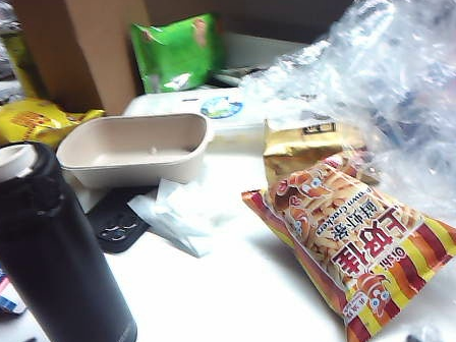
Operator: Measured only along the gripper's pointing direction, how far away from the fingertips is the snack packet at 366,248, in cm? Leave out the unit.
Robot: 23.9
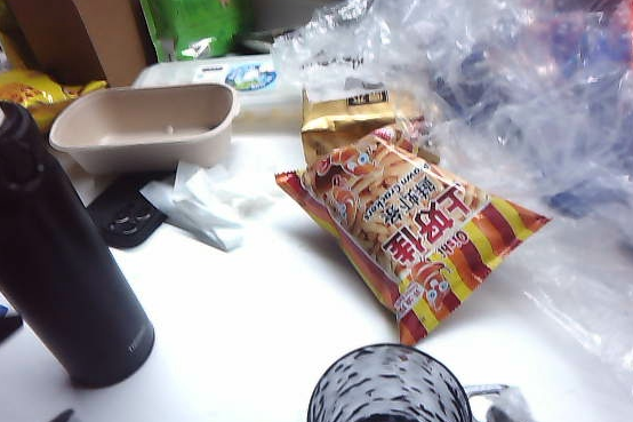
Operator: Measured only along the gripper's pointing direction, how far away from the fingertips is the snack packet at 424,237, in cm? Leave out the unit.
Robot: 25.0
